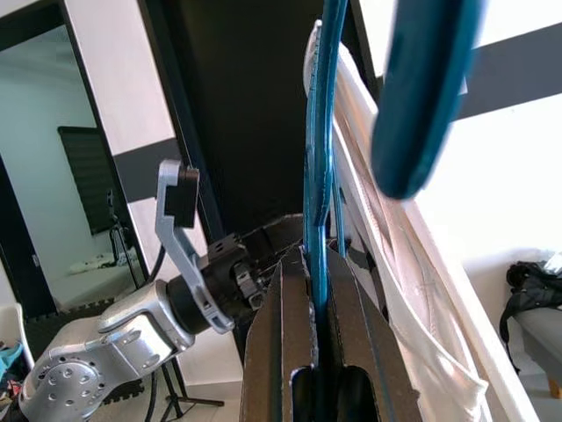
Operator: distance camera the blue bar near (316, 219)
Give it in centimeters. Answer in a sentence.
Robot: The camera is separated from the blue bar near (316, 219) by 8.5 centimeters.
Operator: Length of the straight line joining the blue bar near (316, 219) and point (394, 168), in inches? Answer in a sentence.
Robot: The straight-line distance between the blue bar near (316, 219) and point (394, 168) is 1.2 inches.
